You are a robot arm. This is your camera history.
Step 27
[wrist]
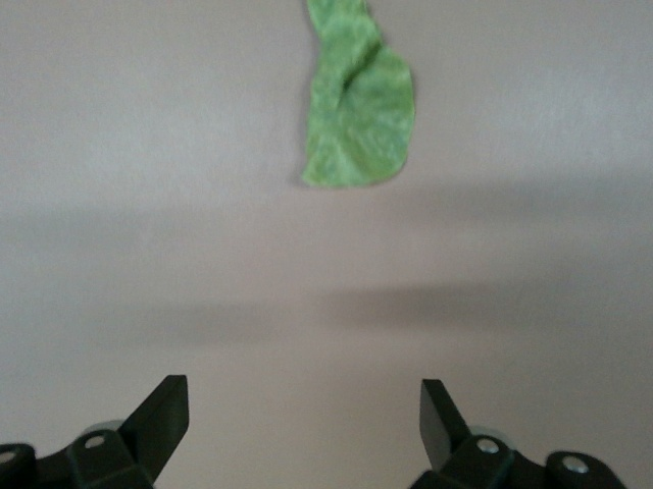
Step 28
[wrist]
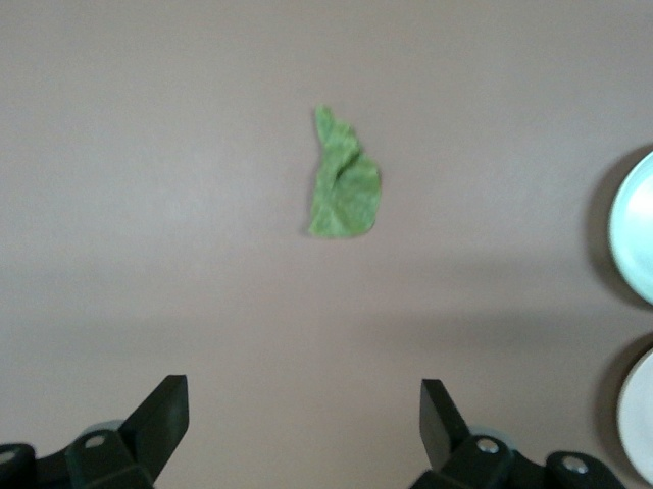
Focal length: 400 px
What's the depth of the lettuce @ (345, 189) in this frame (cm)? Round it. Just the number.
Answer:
45
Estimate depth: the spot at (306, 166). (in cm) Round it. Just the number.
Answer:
46
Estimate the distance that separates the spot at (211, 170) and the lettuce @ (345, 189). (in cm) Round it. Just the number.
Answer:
16
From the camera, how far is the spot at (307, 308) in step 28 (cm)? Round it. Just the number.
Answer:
47
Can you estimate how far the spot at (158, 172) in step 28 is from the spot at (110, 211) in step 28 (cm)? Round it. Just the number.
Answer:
7
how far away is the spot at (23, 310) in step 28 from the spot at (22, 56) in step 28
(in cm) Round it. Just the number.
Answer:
30
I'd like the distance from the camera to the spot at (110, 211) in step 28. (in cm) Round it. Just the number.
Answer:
47
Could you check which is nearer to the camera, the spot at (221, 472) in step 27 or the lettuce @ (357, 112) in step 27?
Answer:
lettuce @ (357, 112) in step 27
